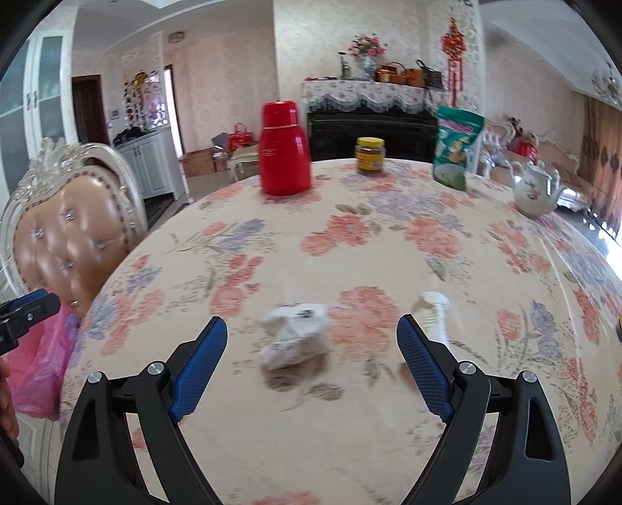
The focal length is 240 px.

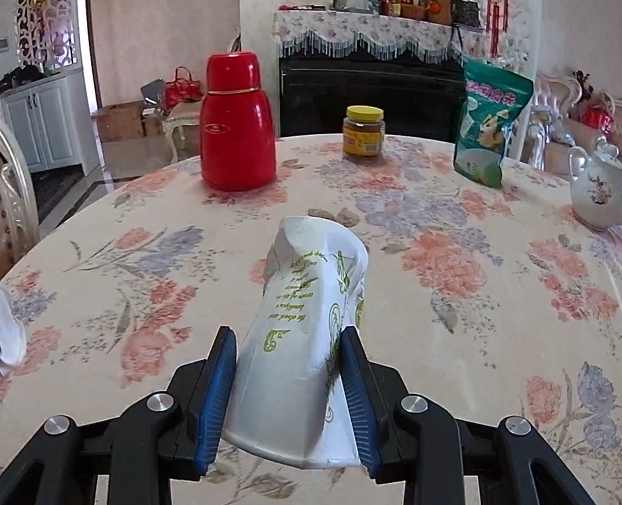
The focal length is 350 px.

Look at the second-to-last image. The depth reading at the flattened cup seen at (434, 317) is 219 mm.
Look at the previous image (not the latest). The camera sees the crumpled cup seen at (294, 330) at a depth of 217 mm.
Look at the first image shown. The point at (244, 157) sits 2513 mm from the camera.
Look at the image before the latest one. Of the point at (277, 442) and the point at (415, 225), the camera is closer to the point at (277, 442).
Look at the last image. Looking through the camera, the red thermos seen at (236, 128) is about 535 mm away.
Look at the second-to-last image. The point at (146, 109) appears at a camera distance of 2194 mm.
